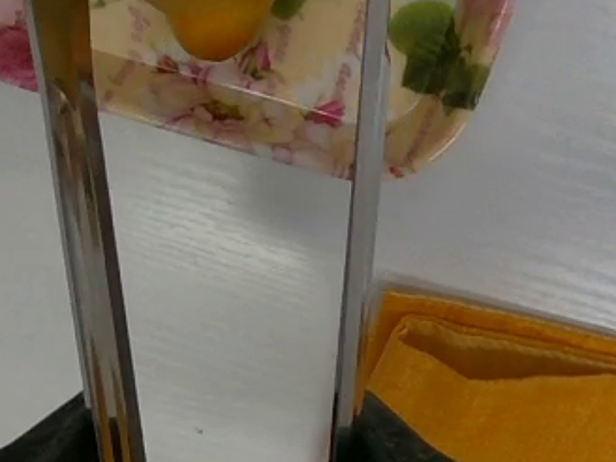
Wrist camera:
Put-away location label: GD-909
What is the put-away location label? GD-909
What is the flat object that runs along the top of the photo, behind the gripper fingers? It is a tray with a flower pattern.
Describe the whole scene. A two-fingered gripper points over a pale, lightly grained surface. A tray printed with pink flowers is at the top with a rounded yellow-orange object over it, and a folded orange cloth lies at the lower right.
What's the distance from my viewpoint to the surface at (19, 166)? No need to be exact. 201 mm.
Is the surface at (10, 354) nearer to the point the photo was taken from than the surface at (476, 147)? No.
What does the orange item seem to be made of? It seems to be made of fabric.
